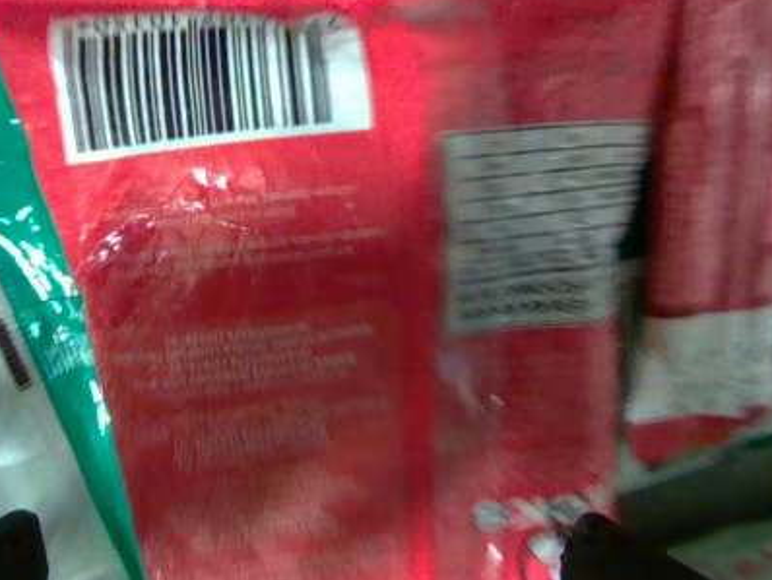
<question>If the image is revealed gradually from the bottom up, which of the barcode or the red pouch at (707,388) appears last?</question>
<answer>the barcode</answer>
<question>Pick the item nearer the photo's left edge: the red pouch or the barcode?</question>
<answer>the barcode</answer>
<question>If you trim the photo inward from its right edge, which gets cut off first, the barcode or the red pouch?</question>
<answer>the red pouch</answer>
